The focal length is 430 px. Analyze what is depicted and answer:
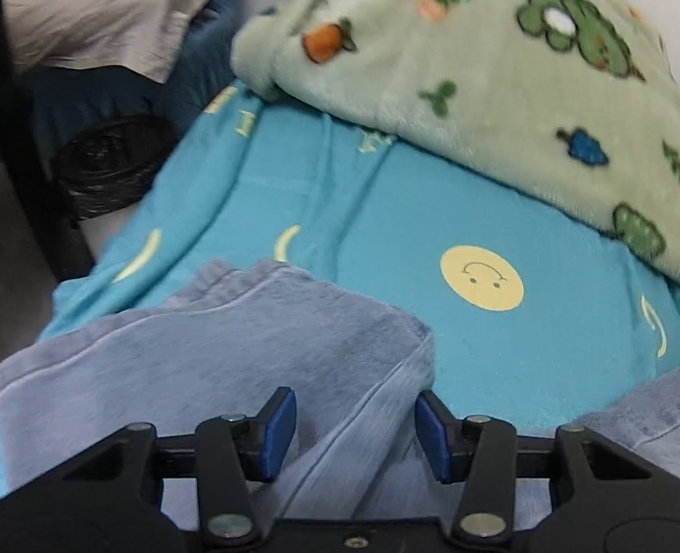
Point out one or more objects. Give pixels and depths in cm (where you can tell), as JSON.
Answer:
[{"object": "black post", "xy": [19, 135], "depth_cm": 44.9}, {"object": "folded trouser leg", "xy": [209, 342]}, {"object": "dark bin", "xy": [111, 169], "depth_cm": 57.9}, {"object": "turquoise bed sheet", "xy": [405, 227], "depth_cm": 34.5}, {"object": "green fleece blanket", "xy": [520, 65], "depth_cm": 38.9}, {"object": "grey cloth", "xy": [106, 25], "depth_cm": 51.5}]

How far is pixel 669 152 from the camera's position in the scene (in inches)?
14.86

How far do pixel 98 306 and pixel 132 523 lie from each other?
0.764 feet

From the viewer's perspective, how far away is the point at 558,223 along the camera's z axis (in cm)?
37.3

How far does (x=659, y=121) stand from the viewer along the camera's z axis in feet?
1.262

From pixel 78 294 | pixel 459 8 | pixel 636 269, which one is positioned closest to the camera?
pixel 78 294

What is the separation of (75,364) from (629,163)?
1.645ft

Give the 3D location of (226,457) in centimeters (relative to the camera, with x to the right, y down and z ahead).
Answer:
(-2.4, 3.8, 8.3)

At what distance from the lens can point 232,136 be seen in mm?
384

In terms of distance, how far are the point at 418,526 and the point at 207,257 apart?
0.269 metres

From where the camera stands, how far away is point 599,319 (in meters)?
0.297

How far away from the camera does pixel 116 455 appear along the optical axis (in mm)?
83

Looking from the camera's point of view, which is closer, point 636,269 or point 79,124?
point 636,269

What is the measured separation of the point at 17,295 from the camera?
0.708 m

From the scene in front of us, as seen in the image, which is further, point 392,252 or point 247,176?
point 247,176

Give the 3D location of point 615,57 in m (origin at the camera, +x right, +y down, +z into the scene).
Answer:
(0.336, -0.278, 0.401)

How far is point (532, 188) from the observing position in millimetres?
385

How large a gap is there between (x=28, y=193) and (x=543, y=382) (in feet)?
2.241
